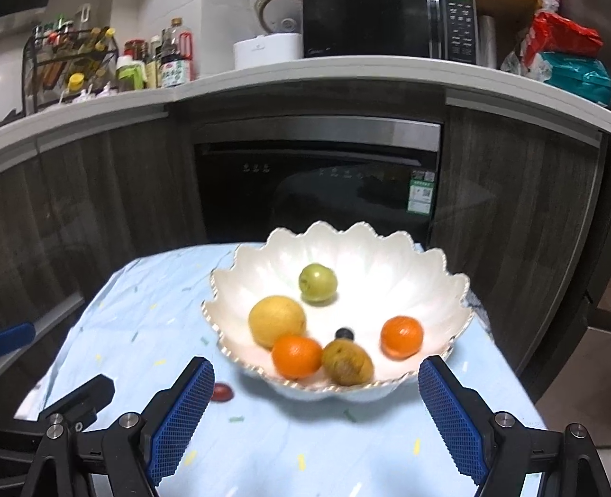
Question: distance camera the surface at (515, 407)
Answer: Approximately 7.7 in.

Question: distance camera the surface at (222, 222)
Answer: Approximately 30.2 in.

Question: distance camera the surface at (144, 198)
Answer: Approximately 25.3 in.

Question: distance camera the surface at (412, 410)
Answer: Approximately 8.7 in.

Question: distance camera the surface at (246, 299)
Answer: Approximately 13.5 in.

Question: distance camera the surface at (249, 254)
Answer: Approximately 14.8 in.

